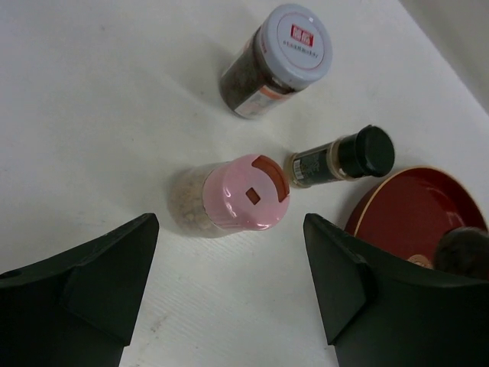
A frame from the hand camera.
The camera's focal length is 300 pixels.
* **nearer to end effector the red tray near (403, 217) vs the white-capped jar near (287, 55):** The white-capped jar.
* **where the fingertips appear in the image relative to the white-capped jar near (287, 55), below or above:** Below.
